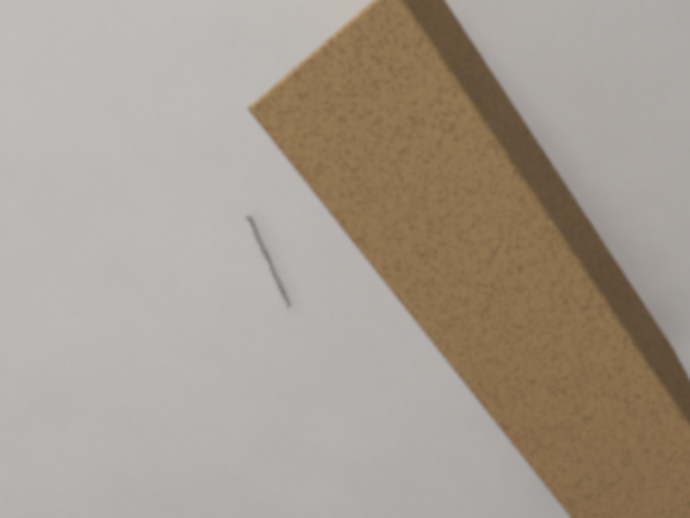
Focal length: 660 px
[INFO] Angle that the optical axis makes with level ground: 65 deg
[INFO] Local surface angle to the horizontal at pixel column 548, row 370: 0 deg
